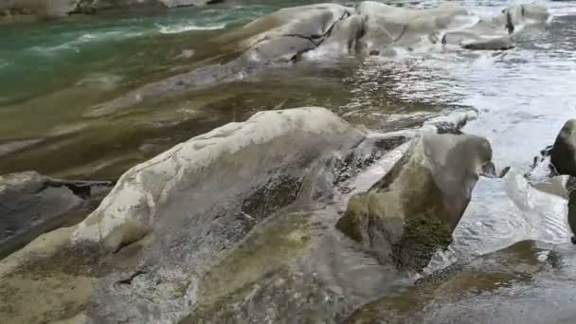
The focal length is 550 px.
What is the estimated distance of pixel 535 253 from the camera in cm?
441

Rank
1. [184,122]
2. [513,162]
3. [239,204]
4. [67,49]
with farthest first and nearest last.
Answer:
[67,49] > [184,122] > [513,162] > [239,204]

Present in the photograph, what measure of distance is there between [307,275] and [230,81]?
735cm

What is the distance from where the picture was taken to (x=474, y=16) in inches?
595

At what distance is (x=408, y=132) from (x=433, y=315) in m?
3.54

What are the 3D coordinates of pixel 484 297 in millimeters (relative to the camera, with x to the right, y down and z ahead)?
(1330, 920, 3738)

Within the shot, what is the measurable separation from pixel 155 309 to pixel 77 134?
4.74 m

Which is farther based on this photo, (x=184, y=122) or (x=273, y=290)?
(x=184, y=122)

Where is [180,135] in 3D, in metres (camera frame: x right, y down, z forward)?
(-1.49, -0.36, 7.64)

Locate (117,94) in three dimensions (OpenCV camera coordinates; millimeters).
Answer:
(-3106, -1230, 10039)

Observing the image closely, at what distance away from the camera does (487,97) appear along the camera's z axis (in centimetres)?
912

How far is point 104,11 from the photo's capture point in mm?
24812

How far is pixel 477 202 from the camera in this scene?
5395 millimetres

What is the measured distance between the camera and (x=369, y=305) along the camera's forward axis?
3863mm

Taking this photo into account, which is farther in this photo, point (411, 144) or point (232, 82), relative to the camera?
point (232, 82)

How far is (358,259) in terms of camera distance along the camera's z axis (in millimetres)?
4316

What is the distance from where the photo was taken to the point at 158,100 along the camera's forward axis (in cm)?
966

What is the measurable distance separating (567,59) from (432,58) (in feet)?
8.91

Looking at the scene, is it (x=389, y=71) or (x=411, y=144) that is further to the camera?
(x=389, y=71)

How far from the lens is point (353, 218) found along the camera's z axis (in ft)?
15.2

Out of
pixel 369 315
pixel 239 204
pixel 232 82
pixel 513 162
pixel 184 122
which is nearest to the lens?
pixel 369 315

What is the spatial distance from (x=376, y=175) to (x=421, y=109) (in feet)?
10.4

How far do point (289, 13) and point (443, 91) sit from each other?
5.64 meters
